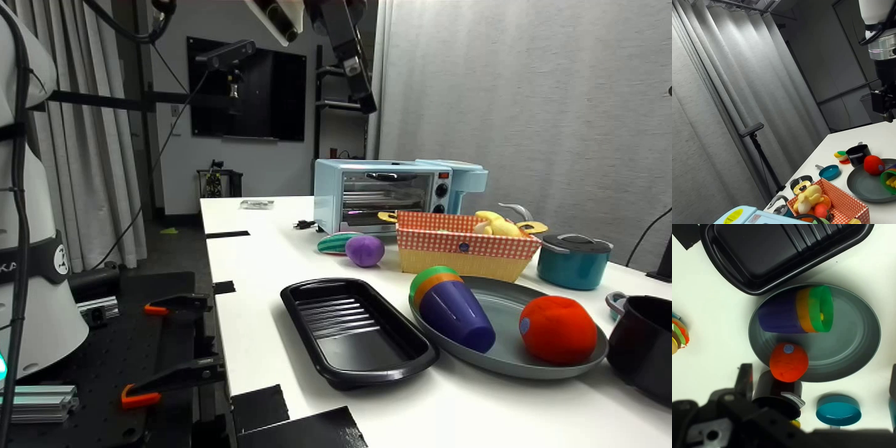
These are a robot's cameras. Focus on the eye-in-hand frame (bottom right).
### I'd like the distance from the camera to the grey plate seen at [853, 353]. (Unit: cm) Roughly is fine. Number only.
53

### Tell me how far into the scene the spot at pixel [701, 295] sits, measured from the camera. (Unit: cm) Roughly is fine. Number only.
51

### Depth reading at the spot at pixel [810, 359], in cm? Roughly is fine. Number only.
57

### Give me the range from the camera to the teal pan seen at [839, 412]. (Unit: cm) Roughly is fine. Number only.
68

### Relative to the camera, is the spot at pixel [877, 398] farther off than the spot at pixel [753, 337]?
yes

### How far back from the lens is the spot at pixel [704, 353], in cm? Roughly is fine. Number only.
62

